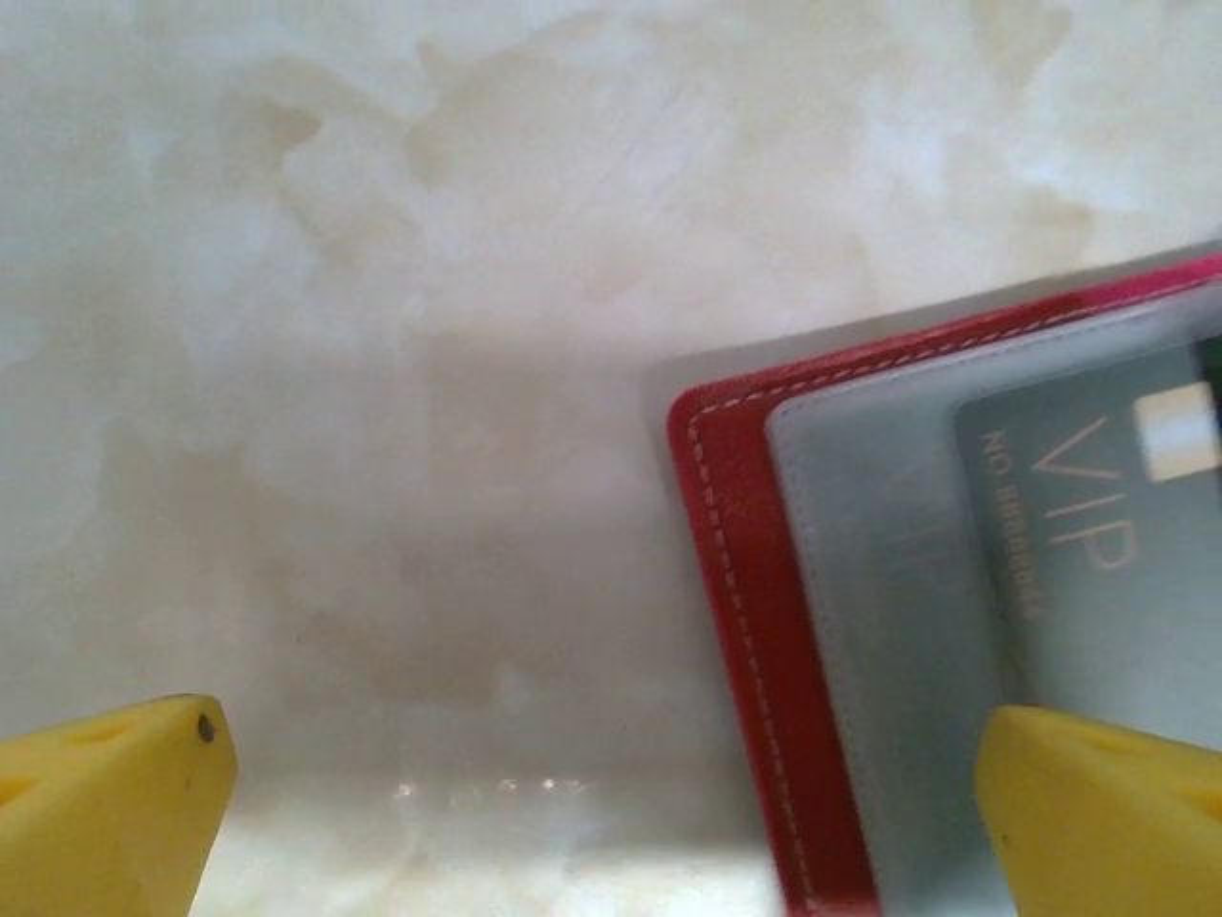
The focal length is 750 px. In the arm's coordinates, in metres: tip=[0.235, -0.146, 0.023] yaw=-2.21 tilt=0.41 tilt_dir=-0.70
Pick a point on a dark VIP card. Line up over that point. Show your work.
Dark VIP card: pixel (1093, 467)
Where the gripper would land: (602, 699)
Error right in the image ≈ 0.064 m
Error up in the image ≈ 0.034 m
Image right, in the arm's axes = (cos(yaw), sin(yaw)) = (cos(-2.21), sin(-2.21)) = (-0.597, -0.803)
Image up, in the arm's axes = (-sin(yaw), cos(yaw)) = (0.803, -0.597)
Move = error right * image right + error up * image up = 0.064 * (-0.597, -0.803) + 0.034 * (0.803, -0.597) = (-0.011, -0.072) m
Goal = tip + move = (0.235, -0.146) + (-0.011, -0.072) = (0.224, -0.218) m
Length of the move = sqrt((-0.011)^2 + (-0.072)^2) = 0.073 m
Lined up before the move (within 0.02 m)? 0.073 >= 0.02, so no
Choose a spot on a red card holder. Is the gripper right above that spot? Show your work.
Red card holder: pixel (715, 425)
Where the gripper would land: (602, 699)
Error right in the image ≈ 0.015 m
Error up in the image ≈ 0.039 m
Image right, in the arm's axes = (cos(yaw), sin(yaw)) = (cos(-2.21), sin(-2.21)) = (-0.597, -0.803)
Image up, in the arm's axes = (-sin(yaw), cos(yaw)) = (0.803, -0.597)
Move = error right * image right + error up * image up = 0.015 * (-0.597, -0.803) + 0.039 * (0.803, -0.597) = (0.022, -0.035) m
Goal = tip + move = (0.235, -0.146) + (0.022, -0.035) = (0.257, -0.181) m
Length of the move = sqrt(0.022^2 + (-0.035)^2) = 0.041 m
Lined up (within 0.02 m)? 0.041 >= 0.02, so no
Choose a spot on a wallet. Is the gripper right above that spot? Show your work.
Wallet: pixel (951, 520)
Where the gripper would land: (602, 699)
Error right in the image ≈ 0.045 m
Error up in the image ≈ 0.026 m
Image right, in the arm's axes = (cos(yaw), sin(yaw)) = (cos(-2.21), sin(-2.21)) = (-0.597, -0.803)
Image up, in the arm's axes = (-sin(yaw), cos(yaw)) = (0.803, -0.597)
Move = error right * image right + error up * image up = 0.045 * (-0.597, -0.803) + 0.026 * (0.803, -0.597) = (-0.006, -0.052) m
Goal = tip + move = (0.235, -0.146) + (-0.006, -0.052) = (0.229, -0.198) m
Length of the move = sqrt((-0.006)^2 + (-0.052)^2) = 0.052 m
Lined up (within 0.02 m)? 0.052 >= 0.02, so no
